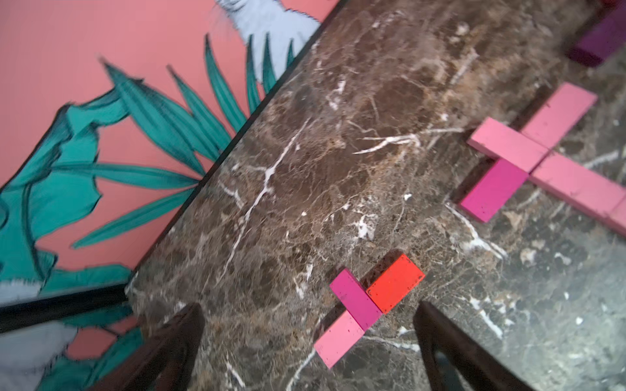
Query: What's the minimum gripper opening that fits around the magenta block near (346, 287), in cm?
Result: approximately 2.9 cm
Query: What is the length of the scuffed red block near (403, 276) at its widest or tallest, whichever is longer, in cm?
Result: approximately 6.1 cm
Query: longest dimension the pale pink block near (344, 331)
Answer in cm.
Result: approximately 6.0 cm
